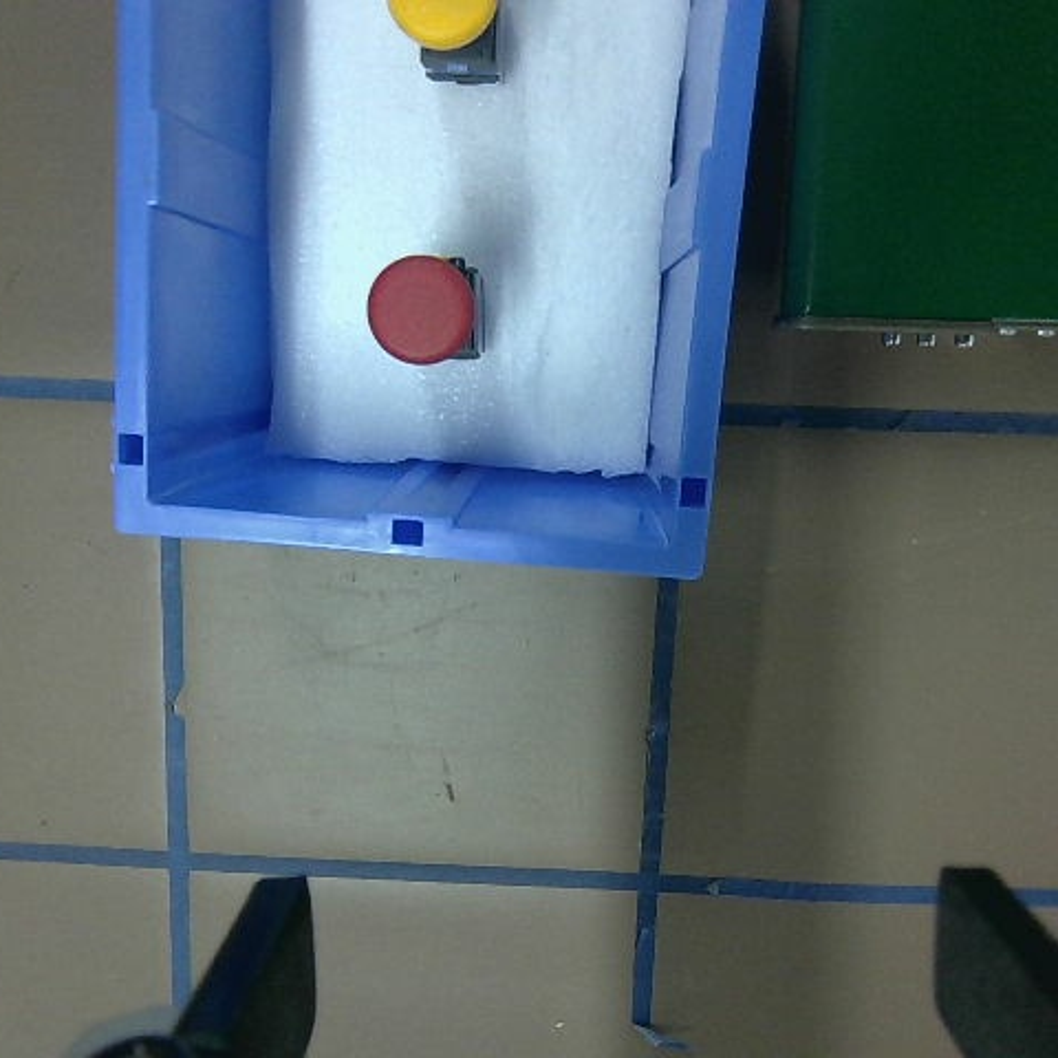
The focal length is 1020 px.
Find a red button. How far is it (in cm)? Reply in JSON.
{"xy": [422, 296], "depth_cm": 35.6}
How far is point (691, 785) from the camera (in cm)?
50.7
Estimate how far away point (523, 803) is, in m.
0.51
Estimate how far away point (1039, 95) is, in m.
0.37
